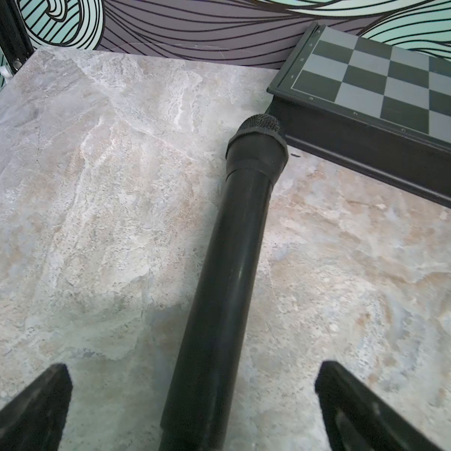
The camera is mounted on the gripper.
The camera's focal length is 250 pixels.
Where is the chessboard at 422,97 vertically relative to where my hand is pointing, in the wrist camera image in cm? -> 8.5 cm up
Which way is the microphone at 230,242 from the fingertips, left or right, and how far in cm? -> 2.3 cm to the right
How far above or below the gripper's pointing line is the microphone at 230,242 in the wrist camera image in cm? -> 1.1 cm up
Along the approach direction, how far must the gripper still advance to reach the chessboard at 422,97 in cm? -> About 20.7 cm
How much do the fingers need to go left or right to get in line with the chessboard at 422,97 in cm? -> 22.1 cm to the right
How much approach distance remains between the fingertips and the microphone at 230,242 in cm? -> About 7.4 cm
